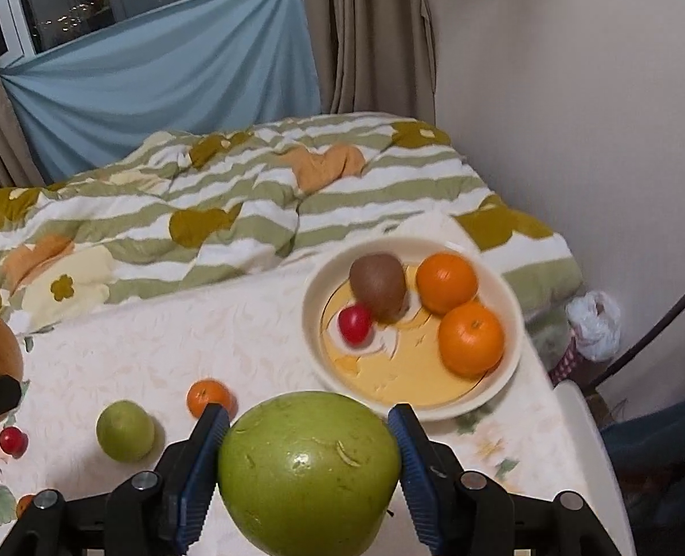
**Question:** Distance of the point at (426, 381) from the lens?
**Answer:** ~277 mm

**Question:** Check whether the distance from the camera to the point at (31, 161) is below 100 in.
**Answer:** Yep

